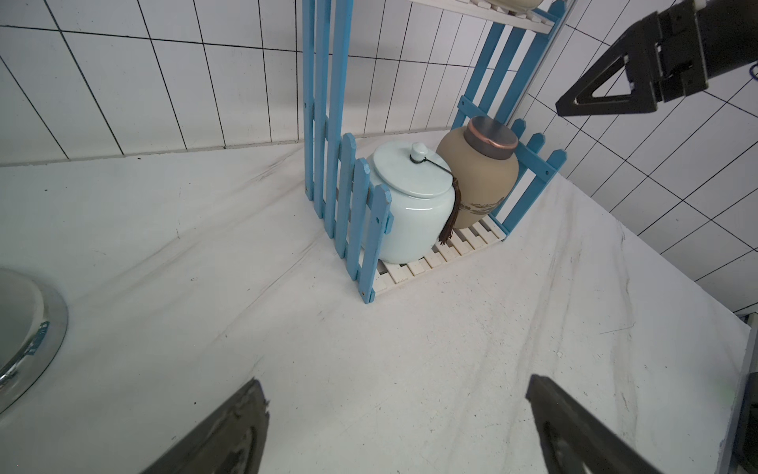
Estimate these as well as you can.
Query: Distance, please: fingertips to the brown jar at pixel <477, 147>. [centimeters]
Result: That's about 31.7 cm.
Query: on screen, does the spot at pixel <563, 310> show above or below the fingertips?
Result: The spot at pixel <563, 310> appears above the fingertips in the image.
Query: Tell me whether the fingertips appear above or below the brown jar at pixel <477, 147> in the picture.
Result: The fingertips appear below the brown jar at pixel <477, 147> in the picture.
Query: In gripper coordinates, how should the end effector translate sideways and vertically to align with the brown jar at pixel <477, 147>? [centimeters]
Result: Move the gripper 11.2 cm right and 3.0 cm up.
